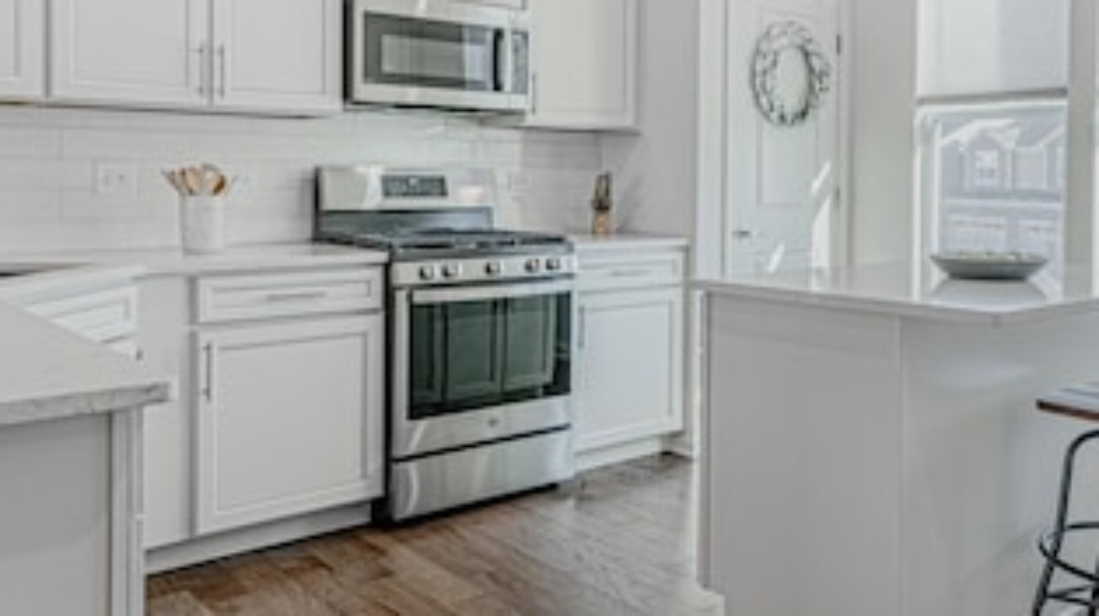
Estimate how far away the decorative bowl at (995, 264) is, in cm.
261.7
